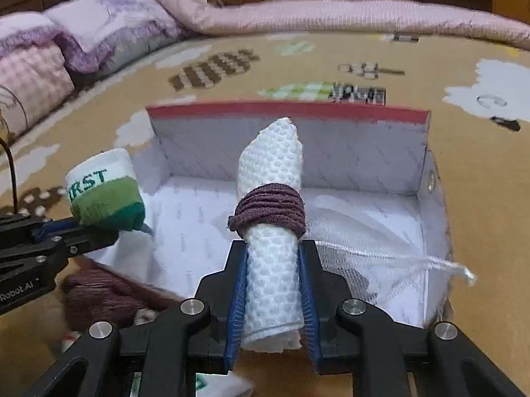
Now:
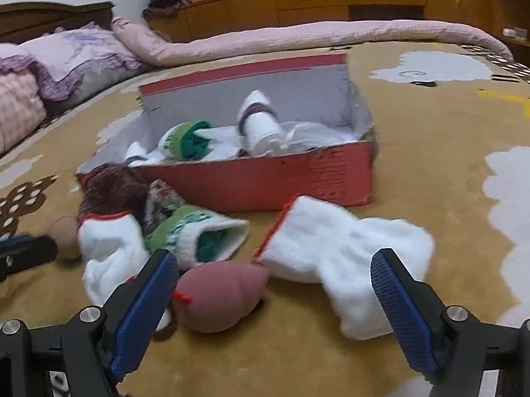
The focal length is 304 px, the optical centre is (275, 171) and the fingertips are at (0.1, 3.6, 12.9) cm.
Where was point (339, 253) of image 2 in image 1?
out of view
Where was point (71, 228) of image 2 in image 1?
[57, 327]
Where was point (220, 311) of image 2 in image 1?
out of view
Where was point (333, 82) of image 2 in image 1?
[404, 145]
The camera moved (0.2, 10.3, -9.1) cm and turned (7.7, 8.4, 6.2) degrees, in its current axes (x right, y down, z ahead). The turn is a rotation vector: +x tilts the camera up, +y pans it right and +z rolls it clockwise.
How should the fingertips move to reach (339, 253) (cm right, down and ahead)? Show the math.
Same point in image 1: out of view, so can't triangulate
Estimated depth ≈ 14.2 cm
Right of the camera ≈ 3.1 cm
Down from the camera ≈ 4.0 cm
Offset = (right, down, depth) - fingertips = (3.1, 4.0, 14.2) - (0.1, 3.6, 12.9) = (3.0, 0.4, 1.3) cm
Would the fingertips close on that exact spot? maybe
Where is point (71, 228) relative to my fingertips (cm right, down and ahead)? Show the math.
Same point in image 1: (57, 327)
Lens distortion: too large to triangulate
Estimated depth ≈ 20.8 cm
Right of the camera ≈ -17.0 cm
Down from the camera ≈ 4.8 cm
Offset = (right, down, depth) - fingertips = (-17.0, 4.8, 20.8) - (0.1, 3.6, 12.9) = (-17.1, 1.2, 7.9) cm
Would the fingertips close on that exact spot? no
